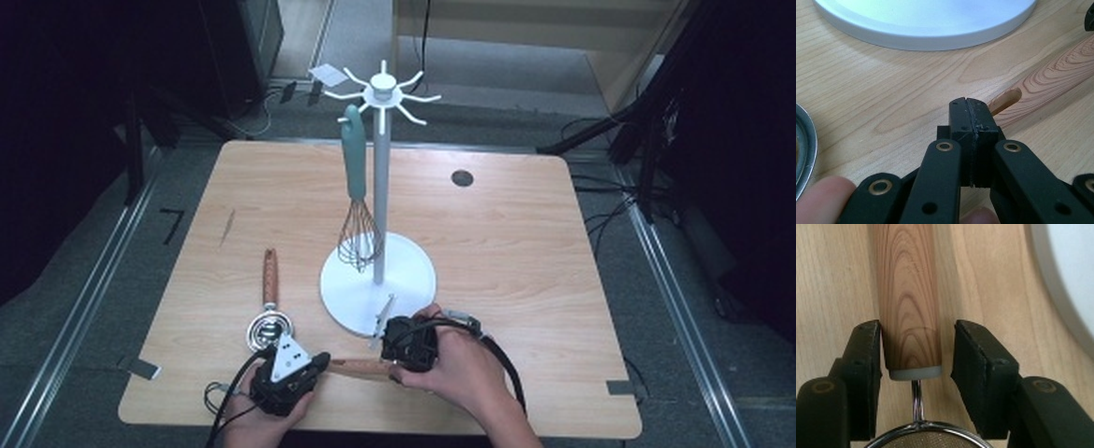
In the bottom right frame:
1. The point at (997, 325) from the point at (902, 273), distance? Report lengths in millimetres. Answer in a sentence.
The direct distance between the point at (997, 325) and the point at (902, 273) works out to 54 millimetres.
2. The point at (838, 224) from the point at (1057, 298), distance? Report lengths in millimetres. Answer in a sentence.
The direct distance between the point at (838, 224) and the point at (1057, 298) works out to 97 millimetres.
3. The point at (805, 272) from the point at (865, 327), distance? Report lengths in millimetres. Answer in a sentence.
The direct distance between the point at (805, 272) and the point at (865, 327) works out to 50 millimetres.
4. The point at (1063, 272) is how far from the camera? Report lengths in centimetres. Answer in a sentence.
In this image, the depth of the point at (1063, 272) is roughly 11 centimetres.
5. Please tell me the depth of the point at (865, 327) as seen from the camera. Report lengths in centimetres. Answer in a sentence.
The camera is separated from the point at (865, 327) by 9 centimetres.
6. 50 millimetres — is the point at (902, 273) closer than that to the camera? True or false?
False
